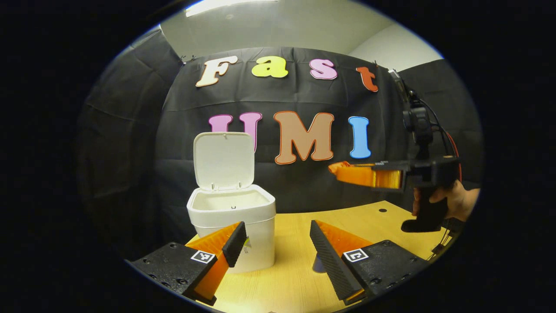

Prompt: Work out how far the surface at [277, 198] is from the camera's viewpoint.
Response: The depth is 71.6cm.

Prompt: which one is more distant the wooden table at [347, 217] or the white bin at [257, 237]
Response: Looks like the wooden table.

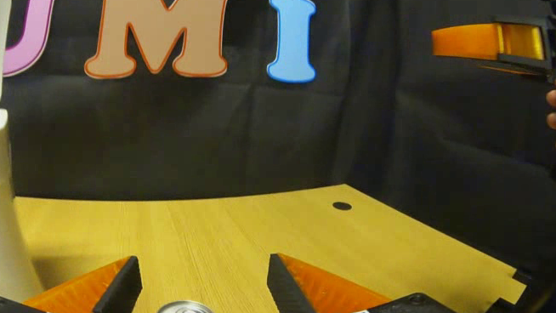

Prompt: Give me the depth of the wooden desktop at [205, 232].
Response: The camera is 50.0cm from the wooden desktop at [205, 232].

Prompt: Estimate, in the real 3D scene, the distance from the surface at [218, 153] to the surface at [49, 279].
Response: approx 49.4cm

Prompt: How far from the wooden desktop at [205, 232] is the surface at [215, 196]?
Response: That's roughly 20.5cm.

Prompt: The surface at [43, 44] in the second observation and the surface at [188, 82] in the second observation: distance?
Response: Close to 34.3cm.

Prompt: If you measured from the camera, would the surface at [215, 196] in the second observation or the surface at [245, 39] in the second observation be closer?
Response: I'd say the surface at [245, 39] in the second observation.

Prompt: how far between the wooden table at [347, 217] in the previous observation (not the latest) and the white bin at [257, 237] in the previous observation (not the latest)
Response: Around 53.9cm, point to point.

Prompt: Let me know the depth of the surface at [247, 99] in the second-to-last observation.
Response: Its depth is about 66.9cm.

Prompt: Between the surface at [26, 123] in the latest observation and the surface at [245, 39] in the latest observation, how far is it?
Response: About 55.5cm.

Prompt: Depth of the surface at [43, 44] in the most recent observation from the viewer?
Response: Maybe 34.3cm.

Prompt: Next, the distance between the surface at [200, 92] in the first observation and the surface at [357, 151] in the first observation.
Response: 102.6cm

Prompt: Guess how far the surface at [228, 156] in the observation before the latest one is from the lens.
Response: 38.7cm.

